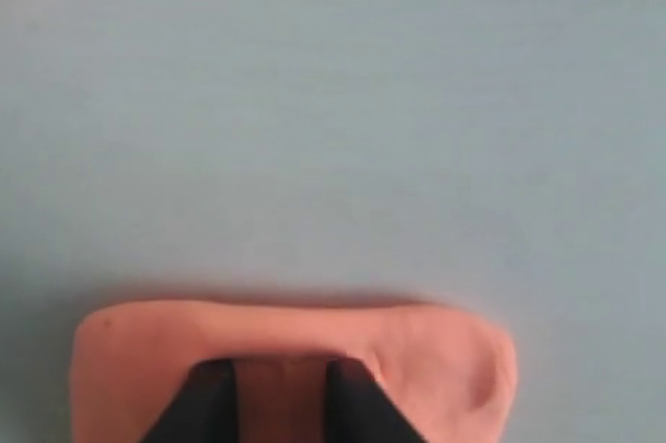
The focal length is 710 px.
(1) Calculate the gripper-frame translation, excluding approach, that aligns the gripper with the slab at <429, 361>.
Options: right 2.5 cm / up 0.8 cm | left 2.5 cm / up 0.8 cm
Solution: right 2.5 cm / up 0.8 cm
